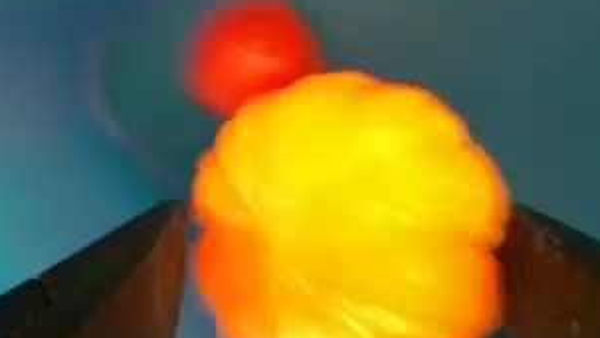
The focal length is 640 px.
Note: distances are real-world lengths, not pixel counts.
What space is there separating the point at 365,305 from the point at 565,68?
2.53 inches

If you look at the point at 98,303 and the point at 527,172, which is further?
the point at 527,172

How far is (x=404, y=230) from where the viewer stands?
3.86 inches

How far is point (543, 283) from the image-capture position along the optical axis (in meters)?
0.09

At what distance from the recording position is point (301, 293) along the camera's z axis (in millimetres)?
100

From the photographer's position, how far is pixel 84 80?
0.14 meters

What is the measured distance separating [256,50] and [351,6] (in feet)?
0.07

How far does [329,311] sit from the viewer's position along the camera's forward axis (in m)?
0.10

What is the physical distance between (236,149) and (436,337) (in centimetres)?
4.2

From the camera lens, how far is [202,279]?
0.11 meters

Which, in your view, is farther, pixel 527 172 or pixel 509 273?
pixel 527 172

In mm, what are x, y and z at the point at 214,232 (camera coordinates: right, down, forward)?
(-14, 10, 106)

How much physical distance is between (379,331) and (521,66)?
0.06 metres

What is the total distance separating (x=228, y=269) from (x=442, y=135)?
0.04 meters

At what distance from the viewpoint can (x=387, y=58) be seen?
0.13 m

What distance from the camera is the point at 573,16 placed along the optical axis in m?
0.12

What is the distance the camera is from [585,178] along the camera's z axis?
0.425 feet

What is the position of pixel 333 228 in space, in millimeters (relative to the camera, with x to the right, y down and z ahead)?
(5, 9, 100)

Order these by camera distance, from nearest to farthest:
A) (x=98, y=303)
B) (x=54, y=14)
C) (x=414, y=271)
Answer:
1. (x=98, y=303)
2. (x=414, y=271)
3. (x=54, y=14)

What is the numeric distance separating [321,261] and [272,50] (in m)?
0.05

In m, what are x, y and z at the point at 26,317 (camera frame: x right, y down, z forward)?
(-0.028, 0.015, 0.067)

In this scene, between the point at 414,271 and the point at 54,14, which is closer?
the point at 414,271

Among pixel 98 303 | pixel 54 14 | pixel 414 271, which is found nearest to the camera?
pixel 98 303
